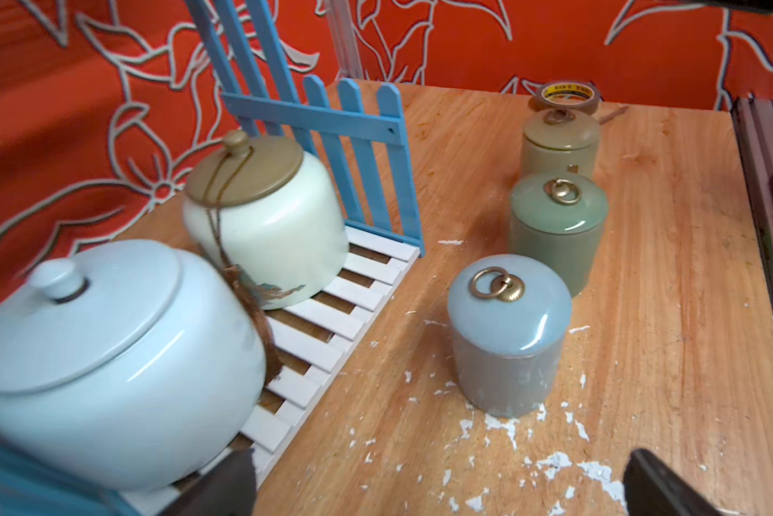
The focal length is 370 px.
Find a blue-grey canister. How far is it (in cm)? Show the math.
Position in the image: (508, 299)
Endpoints: (483, 410), (522, 255)
Size in the image = sqrt((522 - 483)^2 + (410 - 255)^2) = 160 px
Real size: about 10.8 cm
Distance from the camera = focal length * real size / size in the image = 370 * 10.8 / 160 = 25.0 cm
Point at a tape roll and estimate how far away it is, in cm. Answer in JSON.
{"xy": [563, 92], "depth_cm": 63.7}
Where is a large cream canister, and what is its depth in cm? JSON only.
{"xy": [261, 207], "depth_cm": 29.1}
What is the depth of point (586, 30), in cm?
62.0
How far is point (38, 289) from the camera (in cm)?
20.2
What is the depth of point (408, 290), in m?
0.37
